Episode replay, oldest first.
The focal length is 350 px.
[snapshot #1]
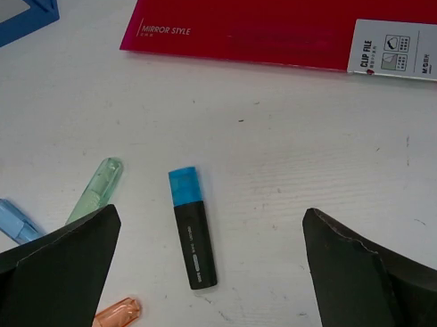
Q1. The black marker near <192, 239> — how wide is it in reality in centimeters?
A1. about 2.6 centimetres

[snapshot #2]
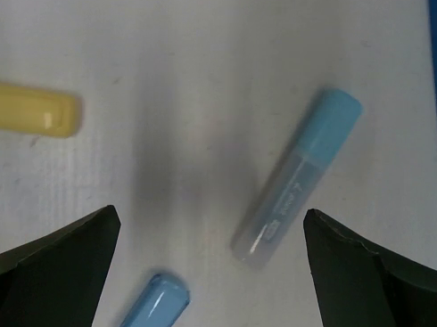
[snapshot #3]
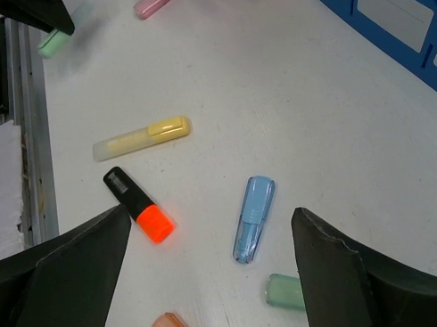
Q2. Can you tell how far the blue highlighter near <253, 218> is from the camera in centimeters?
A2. about 32.9 centimetres

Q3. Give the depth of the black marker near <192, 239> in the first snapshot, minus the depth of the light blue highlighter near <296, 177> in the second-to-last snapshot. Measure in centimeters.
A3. 8.1 centimetres

